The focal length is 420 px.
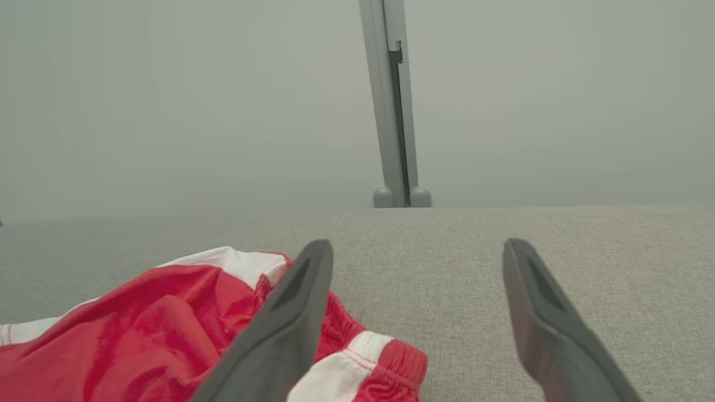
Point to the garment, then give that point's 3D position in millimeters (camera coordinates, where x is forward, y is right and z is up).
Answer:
[118, 360], at (306, -163, -110)

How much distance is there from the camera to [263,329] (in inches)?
3.12

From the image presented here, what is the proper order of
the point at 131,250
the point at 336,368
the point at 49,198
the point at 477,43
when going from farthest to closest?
the point at 49,198 > the point at 477,43 > the point at 131,250 > the point at 336,368

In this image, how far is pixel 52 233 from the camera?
1.859 ft

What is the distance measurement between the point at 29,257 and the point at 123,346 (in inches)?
10.62

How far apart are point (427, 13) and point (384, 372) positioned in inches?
24.02

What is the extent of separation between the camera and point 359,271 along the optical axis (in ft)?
1.210

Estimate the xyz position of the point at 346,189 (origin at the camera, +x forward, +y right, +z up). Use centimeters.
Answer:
(84.7, -2.1, 2.3)

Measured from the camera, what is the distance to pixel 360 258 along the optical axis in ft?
1.272

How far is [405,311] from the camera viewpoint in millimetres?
313

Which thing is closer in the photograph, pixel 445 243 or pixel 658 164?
pixel 445 243

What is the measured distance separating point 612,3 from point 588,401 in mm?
701

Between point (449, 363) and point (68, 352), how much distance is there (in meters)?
0.261

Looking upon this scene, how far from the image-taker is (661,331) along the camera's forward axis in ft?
0.846

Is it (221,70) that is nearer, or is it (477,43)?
(477,43)

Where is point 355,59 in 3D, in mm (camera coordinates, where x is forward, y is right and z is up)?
(723, -2, 238)

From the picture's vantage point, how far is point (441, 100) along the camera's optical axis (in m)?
0.717

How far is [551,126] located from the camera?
687 mm
